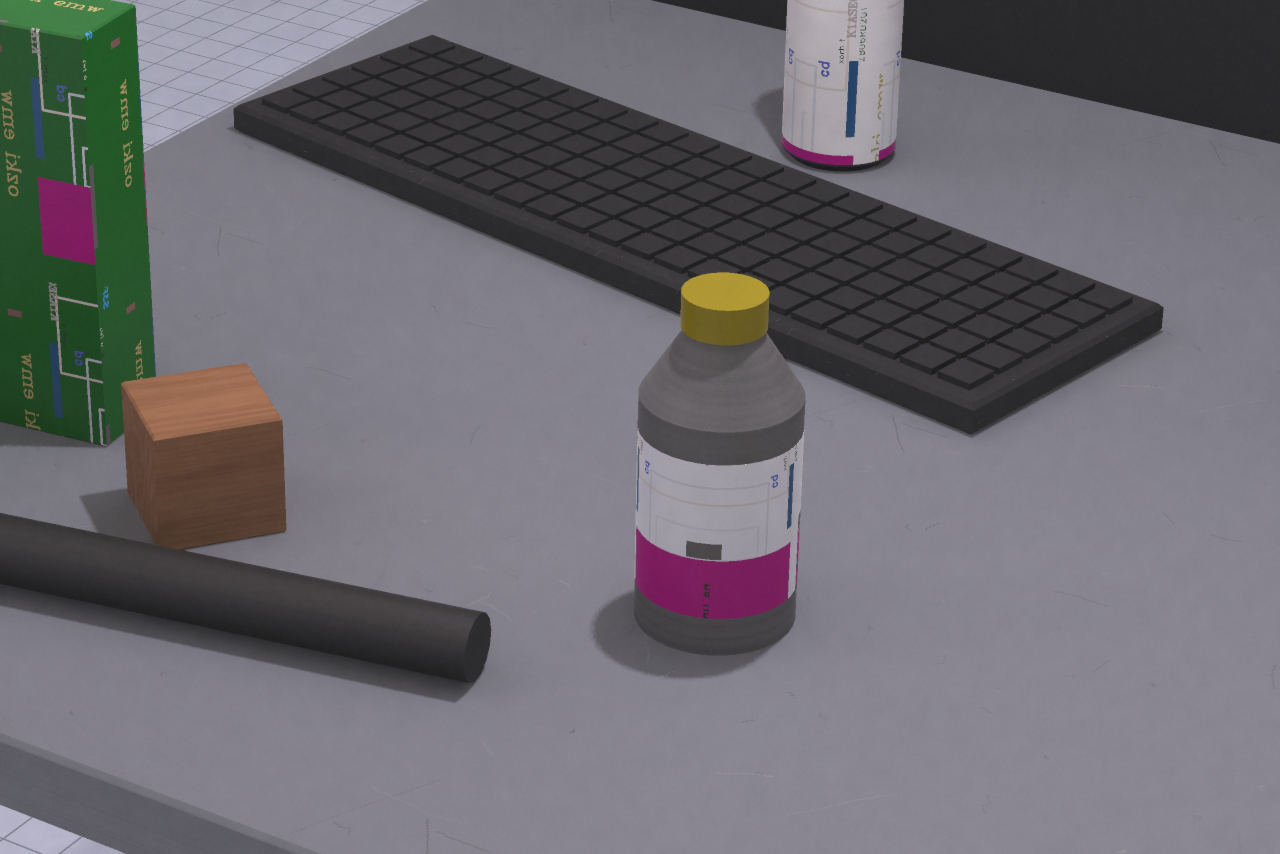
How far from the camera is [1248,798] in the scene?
1108 millimetres

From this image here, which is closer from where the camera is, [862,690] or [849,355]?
[862,690]

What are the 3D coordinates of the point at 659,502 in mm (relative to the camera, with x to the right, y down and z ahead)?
(7, 26, 1162)

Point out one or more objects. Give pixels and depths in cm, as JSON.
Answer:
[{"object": "bottle", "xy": [719, 477], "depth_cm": 114.7}]

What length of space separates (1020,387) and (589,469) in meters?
0.18

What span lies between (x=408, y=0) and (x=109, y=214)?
8.414ft

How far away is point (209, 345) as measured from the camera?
4.548 ft

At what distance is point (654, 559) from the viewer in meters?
1.17

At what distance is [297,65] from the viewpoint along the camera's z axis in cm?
362.7

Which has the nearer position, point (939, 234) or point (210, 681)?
point (210, 681)

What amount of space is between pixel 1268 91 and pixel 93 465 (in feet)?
1.99

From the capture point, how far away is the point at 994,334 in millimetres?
1370

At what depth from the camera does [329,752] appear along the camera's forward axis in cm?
112.2

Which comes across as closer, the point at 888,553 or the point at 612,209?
the point at 888,553

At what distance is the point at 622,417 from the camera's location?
1.34m

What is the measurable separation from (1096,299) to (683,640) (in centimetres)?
30.8

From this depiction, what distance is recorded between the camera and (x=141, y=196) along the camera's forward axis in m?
1.29

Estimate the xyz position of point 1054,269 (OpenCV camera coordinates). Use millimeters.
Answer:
(175, -66, 1426)
